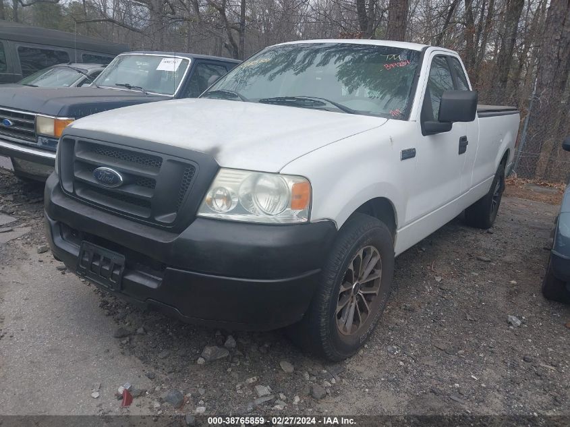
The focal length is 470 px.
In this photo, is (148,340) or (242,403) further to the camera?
(148,340)

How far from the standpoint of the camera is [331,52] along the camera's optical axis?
3.76 m

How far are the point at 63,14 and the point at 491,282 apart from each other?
27.9 meters

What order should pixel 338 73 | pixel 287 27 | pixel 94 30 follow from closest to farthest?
1. pixel 338 73
2. pixel 287 27
3. pixel 94 30

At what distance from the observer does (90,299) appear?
3.33 m

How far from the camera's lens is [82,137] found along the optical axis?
8.75 ft

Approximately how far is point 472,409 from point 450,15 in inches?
504

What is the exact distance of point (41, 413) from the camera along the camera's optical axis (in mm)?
2266

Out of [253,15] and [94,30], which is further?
[94,30]

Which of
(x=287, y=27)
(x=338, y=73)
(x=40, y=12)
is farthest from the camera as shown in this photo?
(x=40, y=12)

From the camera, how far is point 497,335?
331cm

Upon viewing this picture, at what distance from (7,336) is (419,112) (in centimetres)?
302

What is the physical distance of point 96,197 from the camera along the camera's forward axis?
2.59m

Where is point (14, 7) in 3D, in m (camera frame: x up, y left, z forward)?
(10.90, 14.33, 25.03)

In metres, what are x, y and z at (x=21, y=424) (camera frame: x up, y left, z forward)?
(-0.98, 1.22, 2.19)

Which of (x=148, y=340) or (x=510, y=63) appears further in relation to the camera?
(x=510, y=63)

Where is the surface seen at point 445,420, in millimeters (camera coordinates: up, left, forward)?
(-1069, -829, 2439)

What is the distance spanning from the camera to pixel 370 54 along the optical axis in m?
3.67

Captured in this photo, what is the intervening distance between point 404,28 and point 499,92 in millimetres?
2627

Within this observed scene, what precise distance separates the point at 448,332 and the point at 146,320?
81.7 inches

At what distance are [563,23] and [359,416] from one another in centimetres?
1002

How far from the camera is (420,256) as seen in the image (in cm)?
469

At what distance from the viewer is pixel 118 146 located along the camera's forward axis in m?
2.48
